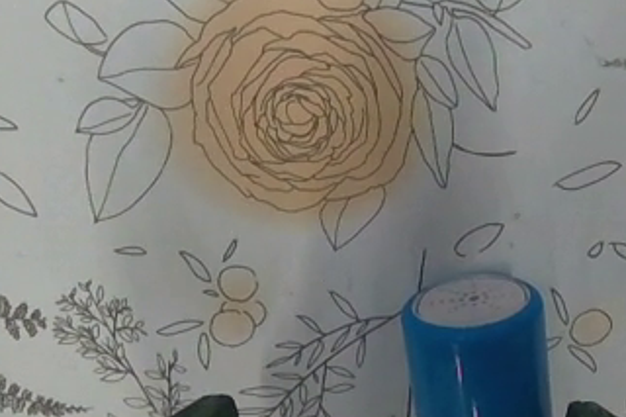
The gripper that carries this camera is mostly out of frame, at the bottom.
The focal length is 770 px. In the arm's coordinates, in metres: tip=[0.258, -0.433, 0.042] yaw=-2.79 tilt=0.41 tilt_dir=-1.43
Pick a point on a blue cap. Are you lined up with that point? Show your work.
Blue cap: at (474, 331)
Spot straight below the gripper: (391, 359)
Gap right in the image ≈ 0.014 m
Gap up in the image ≈ 0.020 m
Image right, in the arm's axes = (cos(yaw), sin(yaw)) = (cos(-2.79), sin(-2.79)) = (-0.939, -0.344)
Image up, in the arm's axes = (-sin(yaw), cos(yaw)) = (0.344, -0.939)
Move = gap right × image right + gap up × image up = 0.014 × (-0.939, -0.344) + 0.020 × (0.344, -0.939) = (-0.006, -0.024) m
New position = tip + move = (0.258, -0.433) + (-0.006, -0.024) = (0.252, -0.457) m
Distance to move = √((-0.006)² + (-0.024)²) = 0.025 m
Lined up (within 0.02 m)? 0.025 ≥ 0.02, so no
